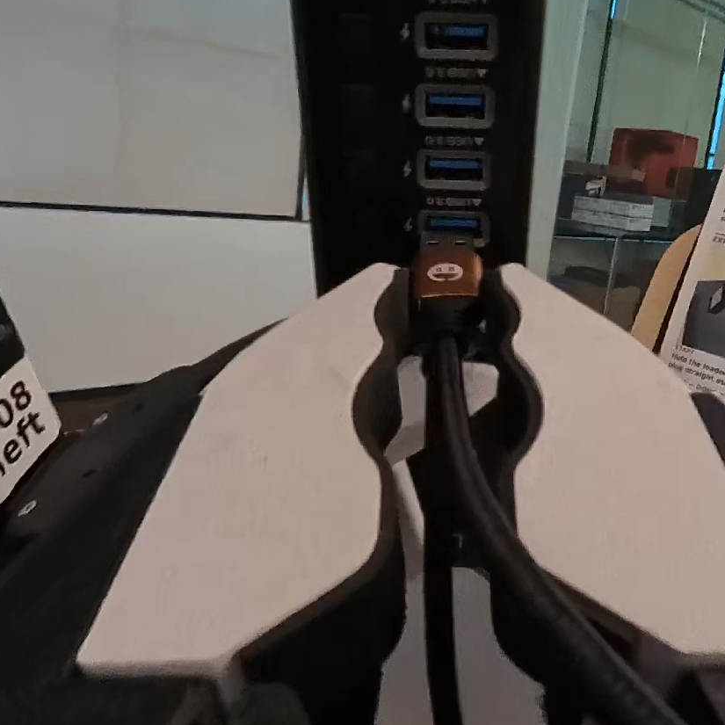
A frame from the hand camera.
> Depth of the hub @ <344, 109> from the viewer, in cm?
15.2
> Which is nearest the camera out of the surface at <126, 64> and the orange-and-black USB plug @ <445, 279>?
orange-and-black USB plug @ <445, 279>
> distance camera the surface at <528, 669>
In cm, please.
7.3
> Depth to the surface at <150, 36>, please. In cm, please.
280.7
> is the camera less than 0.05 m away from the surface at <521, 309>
No
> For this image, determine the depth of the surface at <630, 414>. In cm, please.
8.8
